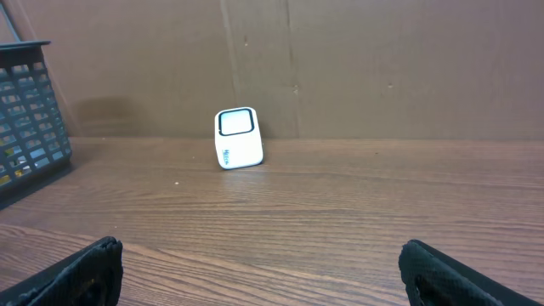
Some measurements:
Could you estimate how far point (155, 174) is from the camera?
About 57.4 cm.
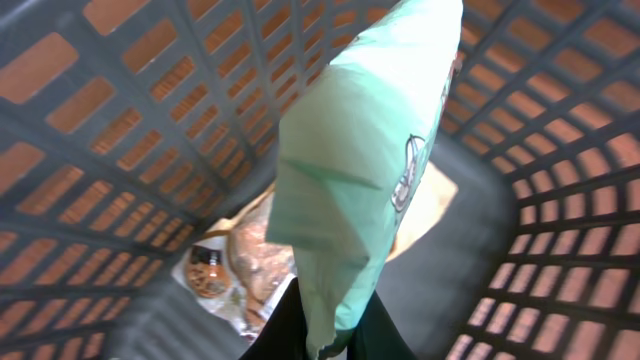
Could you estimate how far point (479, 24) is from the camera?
About 22.9 cm.
